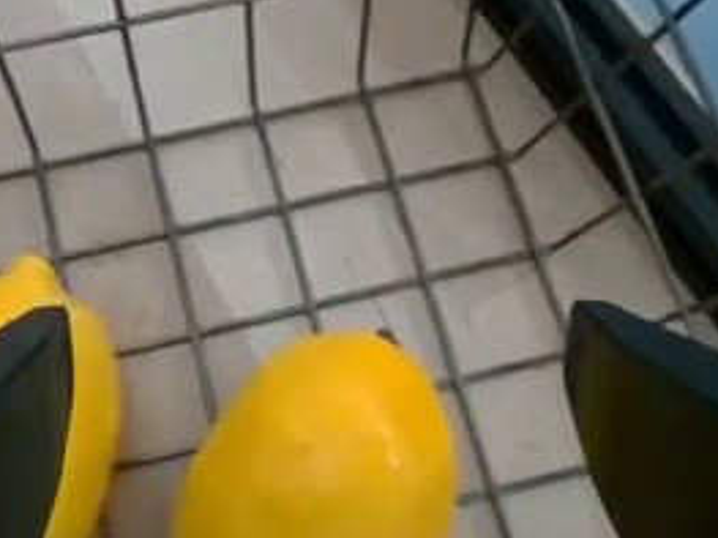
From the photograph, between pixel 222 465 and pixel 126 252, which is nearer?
pixel 222 465

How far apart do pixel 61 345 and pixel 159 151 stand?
0.12 meters

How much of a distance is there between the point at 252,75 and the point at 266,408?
0.284ft

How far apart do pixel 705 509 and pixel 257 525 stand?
7.8cm

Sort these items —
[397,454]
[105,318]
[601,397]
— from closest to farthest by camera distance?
[601,397] < [397,454] < [105,318]

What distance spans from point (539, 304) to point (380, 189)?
44 mm

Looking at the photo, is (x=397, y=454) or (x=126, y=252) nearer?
(x=397, y=454)

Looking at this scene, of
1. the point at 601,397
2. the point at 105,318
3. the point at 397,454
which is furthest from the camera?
the point at 105,318

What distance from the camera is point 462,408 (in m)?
0.20

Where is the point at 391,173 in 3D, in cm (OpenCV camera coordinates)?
(0.7, -2.3, 21.0)

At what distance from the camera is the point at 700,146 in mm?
214

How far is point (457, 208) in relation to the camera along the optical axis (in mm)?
211

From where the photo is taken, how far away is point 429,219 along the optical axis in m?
0.21

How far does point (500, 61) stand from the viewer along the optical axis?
223 mm

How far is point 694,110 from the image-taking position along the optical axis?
0.21 metres

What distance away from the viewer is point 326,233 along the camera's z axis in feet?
0.68

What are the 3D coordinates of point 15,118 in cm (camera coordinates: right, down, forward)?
(-8.6, -3.7, 20.8)

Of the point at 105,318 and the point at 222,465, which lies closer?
the point at 222,465

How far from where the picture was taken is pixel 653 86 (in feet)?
0.70

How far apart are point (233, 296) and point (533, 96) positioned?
3.49 inches

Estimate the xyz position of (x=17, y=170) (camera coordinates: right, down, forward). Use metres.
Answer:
(-0.082, -0.023, 0.202)

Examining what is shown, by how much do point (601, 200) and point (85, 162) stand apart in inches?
4.83

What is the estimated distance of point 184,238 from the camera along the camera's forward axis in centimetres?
20.4
